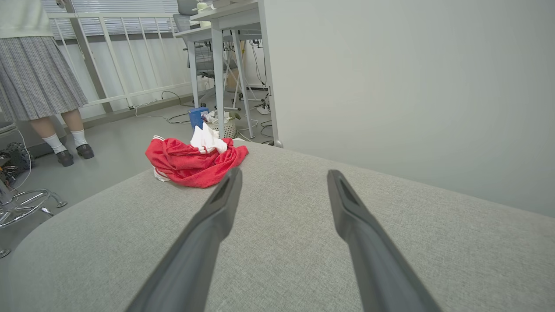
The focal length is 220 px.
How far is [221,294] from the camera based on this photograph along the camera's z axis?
0.687ft

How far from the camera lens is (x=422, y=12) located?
41.2cm

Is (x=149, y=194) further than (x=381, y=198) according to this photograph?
Yes

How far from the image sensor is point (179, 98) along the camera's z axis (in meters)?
3.12

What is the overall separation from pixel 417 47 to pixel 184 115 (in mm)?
2677

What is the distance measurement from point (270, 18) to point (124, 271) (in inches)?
28.38

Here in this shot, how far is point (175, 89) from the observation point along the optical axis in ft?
10.03

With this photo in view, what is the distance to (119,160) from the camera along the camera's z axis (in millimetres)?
1562

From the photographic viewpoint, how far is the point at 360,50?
20.60 inches

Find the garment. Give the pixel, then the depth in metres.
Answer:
(194, 160), 0.381 metres

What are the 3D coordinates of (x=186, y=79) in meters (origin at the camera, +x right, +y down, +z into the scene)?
(-1.338, -1.117, 3.121)

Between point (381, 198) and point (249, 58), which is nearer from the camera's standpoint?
point (381, 198)

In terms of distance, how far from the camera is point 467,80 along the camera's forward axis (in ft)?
1.34

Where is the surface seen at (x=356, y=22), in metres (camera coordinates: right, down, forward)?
(0.187, -0.318, 0.502)

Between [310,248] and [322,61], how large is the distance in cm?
52.7

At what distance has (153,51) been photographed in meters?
2.74

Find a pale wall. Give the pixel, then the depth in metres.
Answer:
[412,86], 0.476 metres

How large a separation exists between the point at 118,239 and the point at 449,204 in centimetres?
47.0

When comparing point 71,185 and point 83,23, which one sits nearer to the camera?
point 71,185
